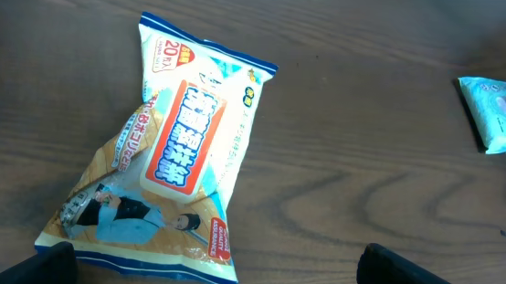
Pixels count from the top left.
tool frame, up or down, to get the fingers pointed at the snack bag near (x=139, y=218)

In gripper coordinates, the vertical direction toward the snack bag near (x=139, y=218) is down.

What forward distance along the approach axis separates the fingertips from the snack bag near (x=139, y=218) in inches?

The snack bag near (x=139, y=218) lies ahead of the gripper tips, along the gripper axis, by 3.7 inches.

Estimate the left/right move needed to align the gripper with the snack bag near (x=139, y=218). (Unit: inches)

Centering the tool tip on the snack bag near (x=139, y=218) calls for a sideways translation of 2.1 inches to the left.

